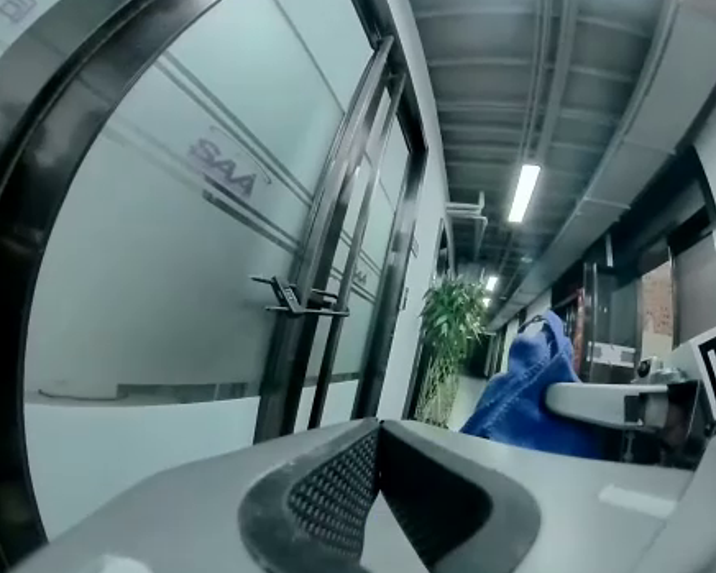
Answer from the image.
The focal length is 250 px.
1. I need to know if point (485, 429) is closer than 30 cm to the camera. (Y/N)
Y
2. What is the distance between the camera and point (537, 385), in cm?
16.1 cm
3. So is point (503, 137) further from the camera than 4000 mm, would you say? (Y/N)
N
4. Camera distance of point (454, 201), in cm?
361.6 cm
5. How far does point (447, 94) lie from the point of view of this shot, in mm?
2003 mm
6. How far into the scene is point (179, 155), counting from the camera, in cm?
41.4 cm
